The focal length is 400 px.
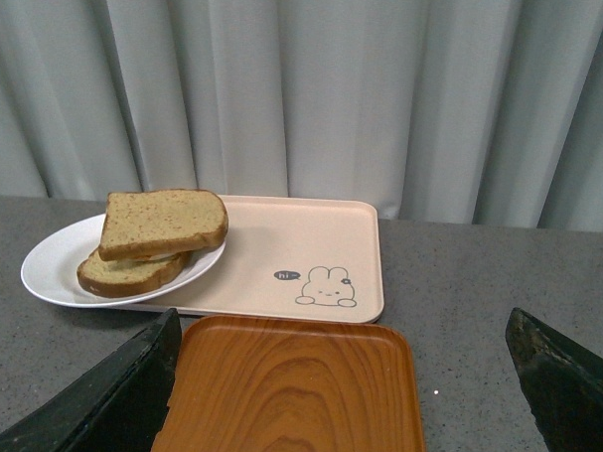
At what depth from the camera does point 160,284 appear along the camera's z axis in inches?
17.14

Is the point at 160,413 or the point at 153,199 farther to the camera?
the point at 153,199

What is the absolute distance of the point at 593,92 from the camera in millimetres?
517

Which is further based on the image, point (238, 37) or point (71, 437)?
point (238, 37)

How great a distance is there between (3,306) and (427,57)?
59.9 cm

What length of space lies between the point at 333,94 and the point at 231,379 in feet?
1.242

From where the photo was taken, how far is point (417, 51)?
0.506m

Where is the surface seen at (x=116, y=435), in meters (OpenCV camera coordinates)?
(-0.034, 0.038, 0.072)

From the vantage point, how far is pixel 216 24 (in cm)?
48.9

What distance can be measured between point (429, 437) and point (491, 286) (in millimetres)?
226

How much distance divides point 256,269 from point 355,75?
283 millimetres

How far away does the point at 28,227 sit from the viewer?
604 millimetres

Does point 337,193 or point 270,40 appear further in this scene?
point 337,193

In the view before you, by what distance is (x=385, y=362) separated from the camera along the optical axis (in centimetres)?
37.5

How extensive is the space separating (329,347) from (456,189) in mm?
333

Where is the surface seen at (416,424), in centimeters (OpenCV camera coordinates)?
(9.4, 16.2, 31.7)

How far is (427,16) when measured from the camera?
19.10 inches

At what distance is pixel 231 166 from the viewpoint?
60.5cm

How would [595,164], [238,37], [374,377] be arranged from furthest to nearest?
[595,164], [238,37], [374,377]

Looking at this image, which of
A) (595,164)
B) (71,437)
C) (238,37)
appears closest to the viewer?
(71,437)

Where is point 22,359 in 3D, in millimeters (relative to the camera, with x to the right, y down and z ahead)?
(-277, 132, 389)

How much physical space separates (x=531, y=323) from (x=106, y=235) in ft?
1.423

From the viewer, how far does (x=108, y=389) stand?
0.070m
